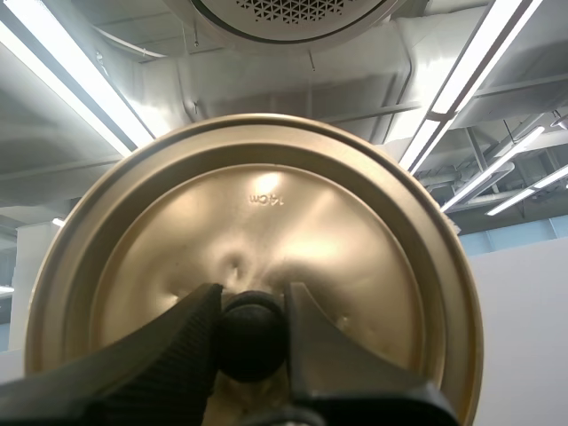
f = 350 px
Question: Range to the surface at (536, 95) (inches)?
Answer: 97.1 inches

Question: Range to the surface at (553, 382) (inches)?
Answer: 20.6 inches

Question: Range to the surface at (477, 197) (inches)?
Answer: 193.2 inches

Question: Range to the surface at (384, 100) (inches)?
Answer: 88.8 inches

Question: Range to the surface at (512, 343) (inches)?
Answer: 21.4 inches

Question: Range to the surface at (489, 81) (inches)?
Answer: 86.9 inches

